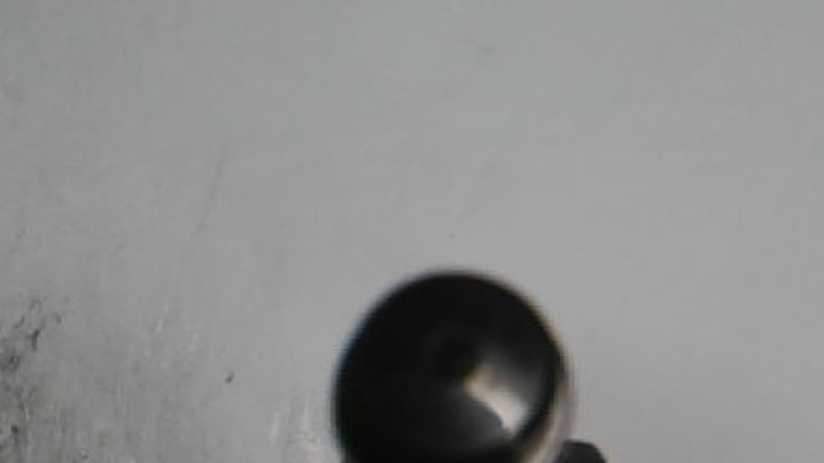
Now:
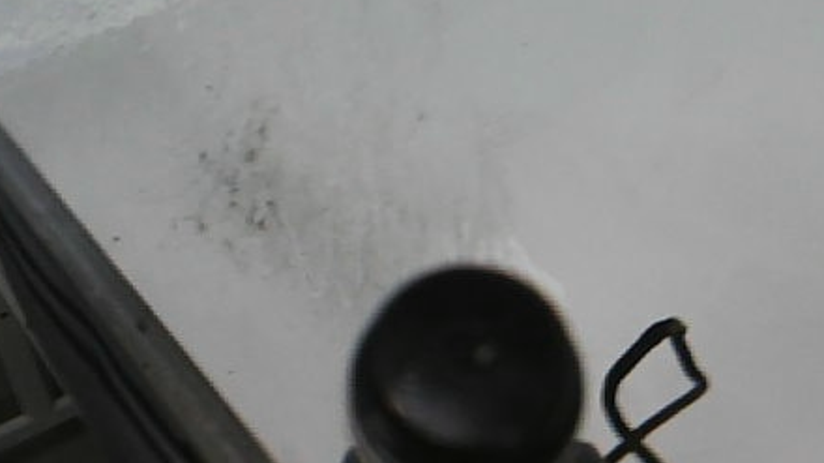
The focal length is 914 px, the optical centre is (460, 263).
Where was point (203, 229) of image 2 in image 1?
out of view
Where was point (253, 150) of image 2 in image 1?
[15, 358]
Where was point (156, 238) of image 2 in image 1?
out of view
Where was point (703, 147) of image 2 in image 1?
out of view
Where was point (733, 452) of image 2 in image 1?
out of view
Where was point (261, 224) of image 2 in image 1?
out of view
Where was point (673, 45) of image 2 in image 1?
hidden
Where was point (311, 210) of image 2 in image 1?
[65, 454]
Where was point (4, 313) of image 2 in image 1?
out of view
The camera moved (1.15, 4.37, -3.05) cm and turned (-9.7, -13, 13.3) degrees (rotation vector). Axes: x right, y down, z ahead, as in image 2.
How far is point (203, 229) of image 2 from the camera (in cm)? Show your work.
Match in image 1: out of view, so can't triangulate
Depth ≈ 34.5 cm
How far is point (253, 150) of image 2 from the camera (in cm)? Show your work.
Match in image 1: (15, 358)
Lens distortion: small
With the camera's turn undone = (15, 358) rotated by (9.7, 13, -13.3) degrees = (265, 271)
Parallax in y = 271 − 150 = 121 px
Pixels from centre = 271 − 263 = 8 px
Depth = (focal length × move down − pixels from centre × move ahead) ÷ parallax = (914 × 4.37 − 8 × (-3.05)) ÷ 121 = (3994.18 − (-24.4)) ÷ 121 = 4018.58 ÷ 121 = 33.2 cm
